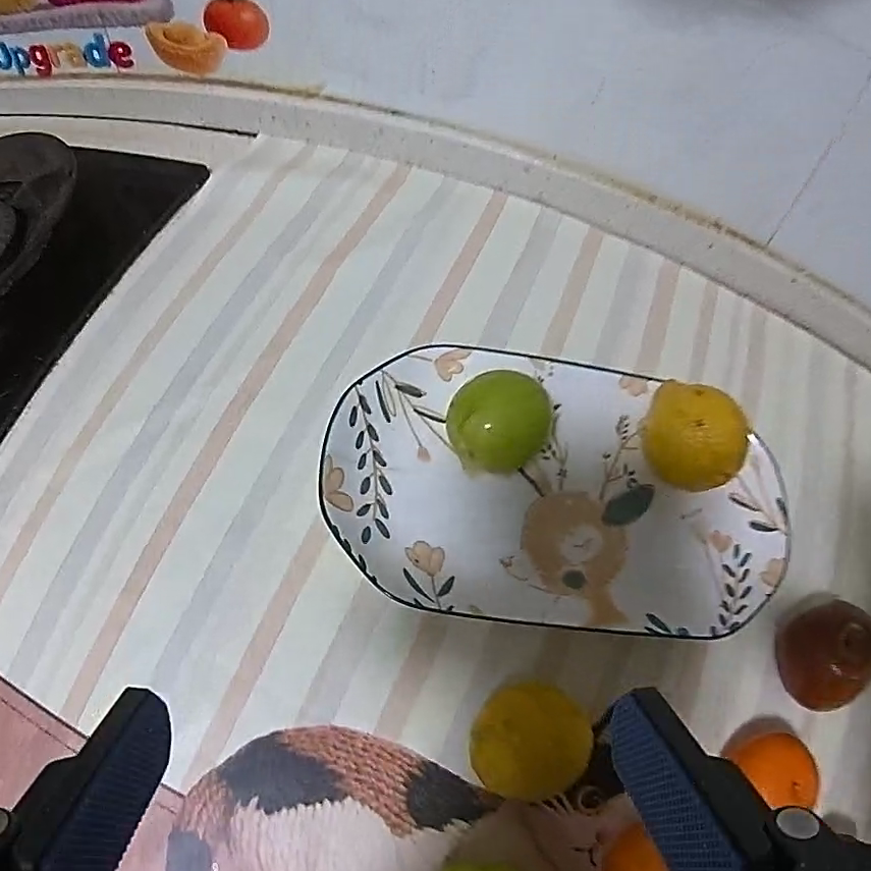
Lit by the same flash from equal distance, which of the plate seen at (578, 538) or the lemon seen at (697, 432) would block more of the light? the plate
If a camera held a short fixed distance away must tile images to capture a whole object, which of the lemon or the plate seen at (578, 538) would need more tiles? the plate
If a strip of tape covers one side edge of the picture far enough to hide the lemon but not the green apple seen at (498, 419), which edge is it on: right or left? right
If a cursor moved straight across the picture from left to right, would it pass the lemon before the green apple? no
